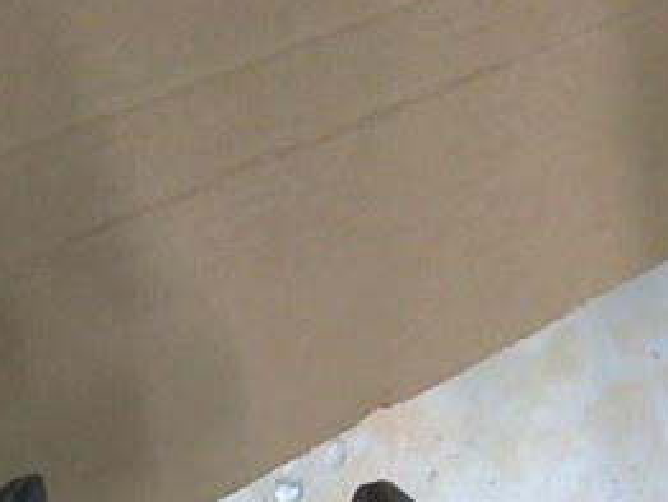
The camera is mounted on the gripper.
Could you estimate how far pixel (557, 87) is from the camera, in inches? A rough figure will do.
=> Somewhere near 8 in.
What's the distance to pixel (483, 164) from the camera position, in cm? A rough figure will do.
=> Around 21 cm.
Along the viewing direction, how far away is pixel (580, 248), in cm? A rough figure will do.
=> 23 cm from the camera.
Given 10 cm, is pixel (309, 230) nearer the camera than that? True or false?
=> False
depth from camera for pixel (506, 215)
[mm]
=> Somewhere near 213 mm.
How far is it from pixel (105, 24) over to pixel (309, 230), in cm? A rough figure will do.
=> Roughly 5 cm in a straight line.
